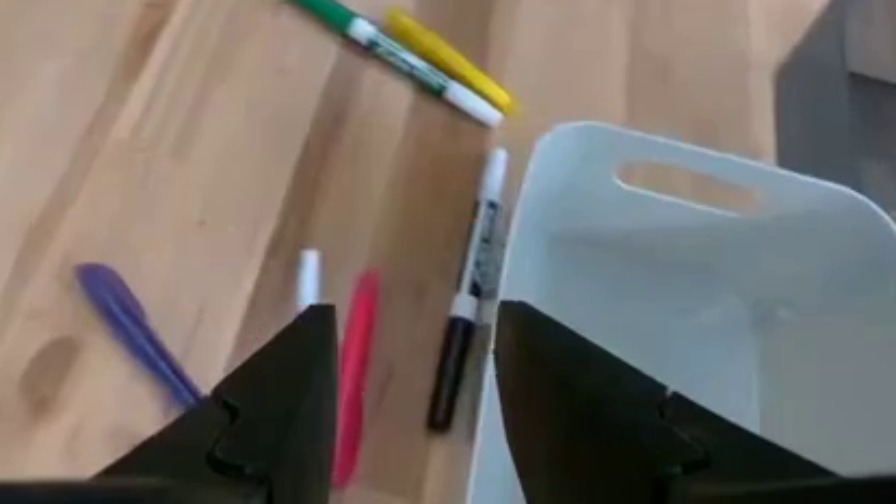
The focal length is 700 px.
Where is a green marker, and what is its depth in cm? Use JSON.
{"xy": [340, 18], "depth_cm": 35.9}
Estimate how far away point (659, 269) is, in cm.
31.4
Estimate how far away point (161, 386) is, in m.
0.274
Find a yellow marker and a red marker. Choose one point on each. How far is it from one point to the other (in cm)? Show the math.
Yellow marker: at (403, 29), depth ≈ 36.0 cm
Red marker: at (356, 349), depth ≈ 28.0 cm
Difference in the image plane ≈ 15.0 cm
Depth difference = 36.0 - 28.0 = 8.0 cm
Total distance = sqrt(difference in the image plane^2 + depth difference^2) = sqrt(15.0^2 + 8.0^2) = 17.0 cm
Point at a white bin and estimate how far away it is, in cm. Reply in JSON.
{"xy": [756, 303], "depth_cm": 30.8}
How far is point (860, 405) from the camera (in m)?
0.256
